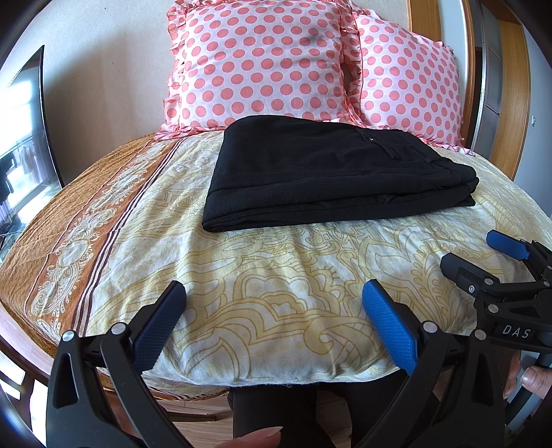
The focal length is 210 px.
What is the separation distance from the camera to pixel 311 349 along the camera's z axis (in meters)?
0.088

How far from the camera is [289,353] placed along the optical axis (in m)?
0.087

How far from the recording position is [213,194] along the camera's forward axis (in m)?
0.162

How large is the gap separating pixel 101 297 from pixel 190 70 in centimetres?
51.5

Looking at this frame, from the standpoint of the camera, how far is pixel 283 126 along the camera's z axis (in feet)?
0.924

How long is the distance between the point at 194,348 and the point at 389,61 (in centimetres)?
65.8

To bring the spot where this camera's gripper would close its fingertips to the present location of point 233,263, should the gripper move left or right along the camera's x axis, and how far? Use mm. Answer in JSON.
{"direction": "left", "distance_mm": 27}

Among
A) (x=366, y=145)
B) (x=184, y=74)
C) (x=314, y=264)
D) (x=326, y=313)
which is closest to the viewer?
(x=326, y=313)

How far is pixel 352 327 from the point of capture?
0.313ft

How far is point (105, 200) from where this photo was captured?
0.208 m

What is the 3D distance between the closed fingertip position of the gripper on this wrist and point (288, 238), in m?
0.035

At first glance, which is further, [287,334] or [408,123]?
[408,123]

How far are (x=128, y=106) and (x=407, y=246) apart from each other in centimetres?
78.1

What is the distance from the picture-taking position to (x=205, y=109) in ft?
1.368

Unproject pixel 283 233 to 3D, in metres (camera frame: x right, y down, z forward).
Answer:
(0.006, 0.006, 0.159)

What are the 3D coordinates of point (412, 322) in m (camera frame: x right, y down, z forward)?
(0.057, 0.040, 0.068)

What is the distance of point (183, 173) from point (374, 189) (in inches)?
8.68

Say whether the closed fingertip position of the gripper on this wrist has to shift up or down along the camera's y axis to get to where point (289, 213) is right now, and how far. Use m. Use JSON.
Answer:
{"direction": "up", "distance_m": 0.043}

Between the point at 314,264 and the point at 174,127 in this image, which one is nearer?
the point at 314,264

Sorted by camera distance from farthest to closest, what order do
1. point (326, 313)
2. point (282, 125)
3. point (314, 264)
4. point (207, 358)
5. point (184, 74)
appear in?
point (184, 74) > point (282, 125) > point (314, 264) > point (326, 313) > point (207, 358)

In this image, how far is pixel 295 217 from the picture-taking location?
0.158 metres

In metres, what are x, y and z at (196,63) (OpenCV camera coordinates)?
(-0.188, -0.387, 0.372)

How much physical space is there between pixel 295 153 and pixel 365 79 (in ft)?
1.480

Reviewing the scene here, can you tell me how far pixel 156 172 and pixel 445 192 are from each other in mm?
364

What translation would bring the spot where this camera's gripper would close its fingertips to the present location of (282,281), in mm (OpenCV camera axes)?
(4, -2, -9)

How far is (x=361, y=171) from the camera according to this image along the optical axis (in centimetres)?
19.3

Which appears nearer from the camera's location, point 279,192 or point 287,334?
point 287,334
